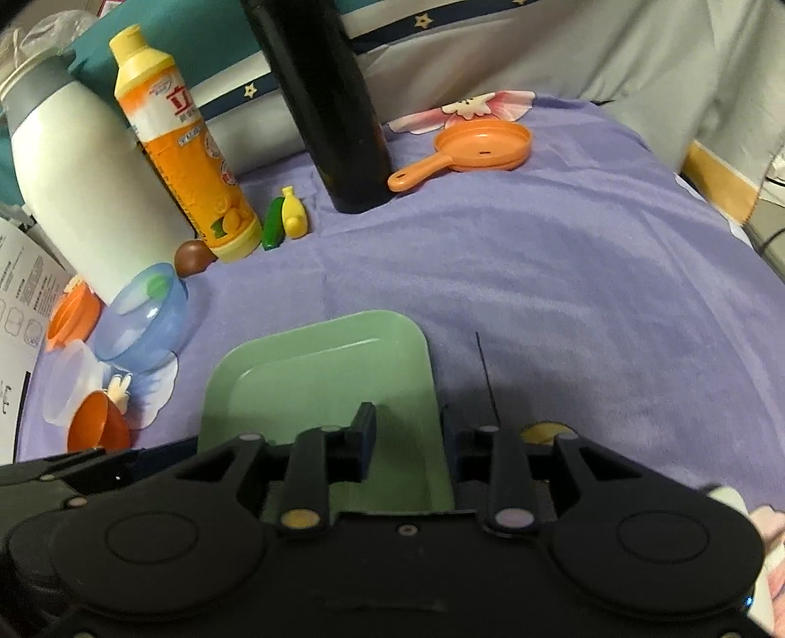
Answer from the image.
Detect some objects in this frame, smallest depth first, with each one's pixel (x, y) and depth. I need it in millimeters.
orange detergent bottle: [150, 90], 179 mm
green plastic tray: [279, 386], 189 mm
black cylindrical bottle: [305, 44], 197 mm
yellow toy banana: [294, 217], 296 mm
blue plastic bowl: [145, 322], 301 mm
green toy cucumber: [274, 230], 311 mm
brown toy egg: [193, 256], 319 mm
orange toy frying pan: [489, 144], 324 mm

